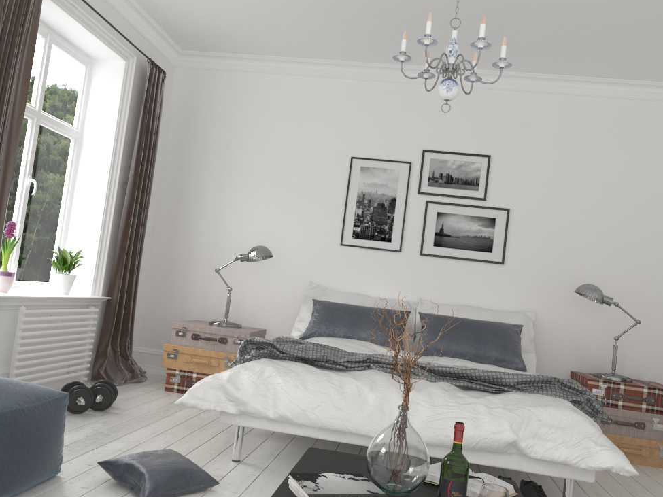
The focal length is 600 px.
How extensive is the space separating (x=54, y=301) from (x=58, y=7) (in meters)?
2.00

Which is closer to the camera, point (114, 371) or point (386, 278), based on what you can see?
point (114, 371)

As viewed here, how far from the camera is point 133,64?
16.5 feet

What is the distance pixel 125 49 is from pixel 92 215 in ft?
4.49

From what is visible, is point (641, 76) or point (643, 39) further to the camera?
point (641, 76)

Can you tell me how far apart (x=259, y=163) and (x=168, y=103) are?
107 centimetres

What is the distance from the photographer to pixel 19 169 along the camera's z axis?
14.2ft

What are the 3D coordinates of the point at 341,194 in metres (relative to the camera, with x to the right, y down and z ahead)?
(0.09, -0.49, 5.45)

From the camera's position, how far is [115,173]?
4943 mm

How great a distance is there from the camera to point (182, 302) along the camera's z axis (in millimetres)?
5581

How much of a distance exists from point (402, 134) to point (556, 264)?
1752 millimetres

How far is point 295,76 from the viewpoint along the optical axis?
18.4 feet

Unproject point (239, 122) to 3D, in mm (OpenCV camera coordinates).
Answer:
(-865, -1176, 5655)

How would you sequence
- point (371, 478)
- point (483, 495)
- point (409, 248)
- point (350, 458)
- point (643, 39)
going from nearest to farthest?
point (483, 495)
point (371, 478)
point (350, 458)
point (643, 39)
point (409, 248)

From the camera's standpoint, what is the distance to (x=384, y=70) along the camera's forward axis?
545cm

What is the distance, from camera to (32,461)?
236 cm

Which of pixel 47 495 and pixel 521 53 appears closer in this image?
pixel 47 495

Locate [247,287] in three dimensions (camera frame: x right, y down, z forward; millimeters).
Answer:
(-769, 354, 5501)

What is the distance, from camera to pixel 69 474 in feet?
8.82

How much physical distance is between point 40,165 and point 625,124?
15.6 ft

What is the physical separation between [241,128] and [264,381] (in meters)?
3.17

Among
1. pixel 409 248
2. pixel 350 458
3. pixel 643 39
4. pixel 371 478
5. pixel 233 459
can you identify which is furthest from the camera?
pixel 409 248

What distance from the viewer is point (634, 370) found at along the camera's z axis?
496 centimetres
